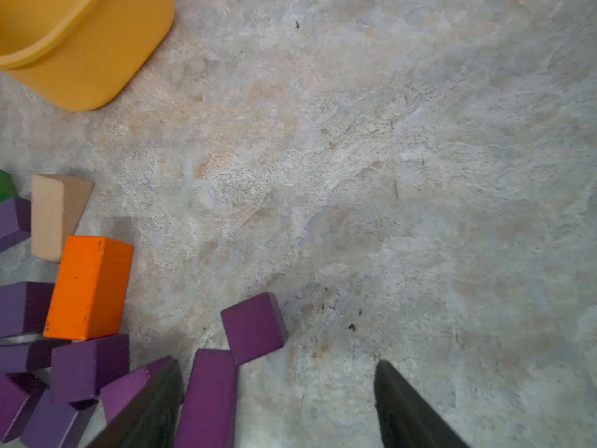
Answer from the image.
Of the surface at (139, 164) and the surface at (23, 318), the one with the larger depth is the surface at (139, 164).
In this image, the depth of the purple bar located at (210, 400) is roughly 16 cm.
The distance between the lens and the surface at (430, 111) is 21 cm.
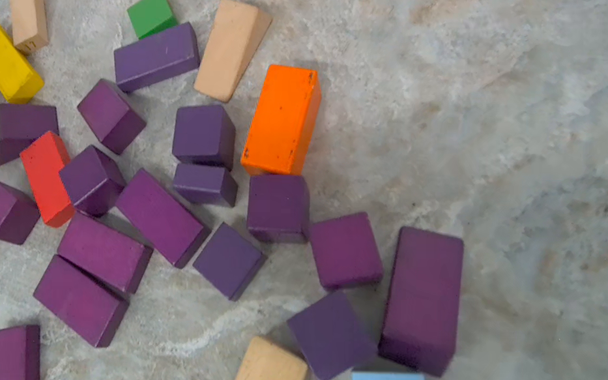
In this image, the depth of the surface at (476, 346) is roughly 26 cm.
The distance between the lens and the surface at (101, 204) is 29 cm.
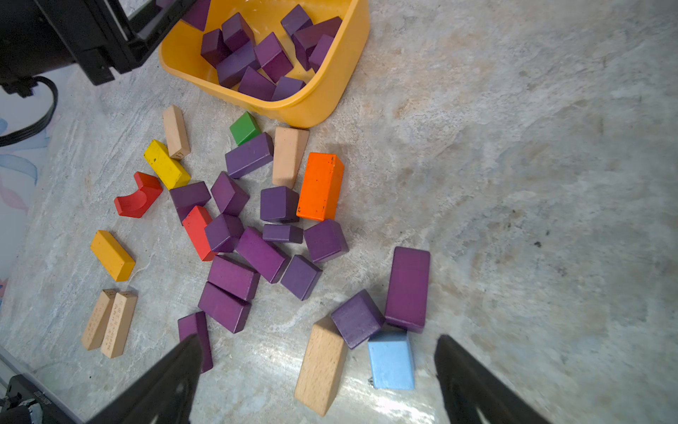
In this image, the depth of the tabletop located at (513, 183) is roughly 20 cm.
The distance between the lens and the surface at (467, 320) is 20 cm.
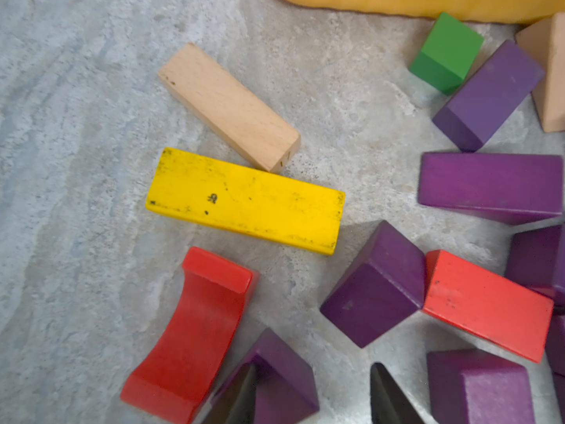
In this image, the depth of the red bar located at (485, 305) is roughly 11 cm.
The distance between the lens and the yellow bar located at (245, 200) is 13 cm.
